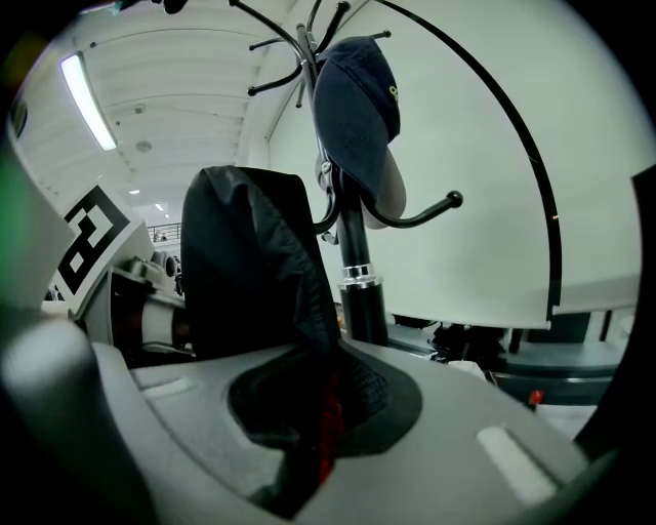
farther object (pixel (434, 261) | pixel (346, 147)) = Pixel (434, 261)
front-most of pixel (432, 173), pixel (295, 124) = Pixel (432, 173)
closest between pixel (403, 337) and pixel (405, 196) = Pixel (405, 196)
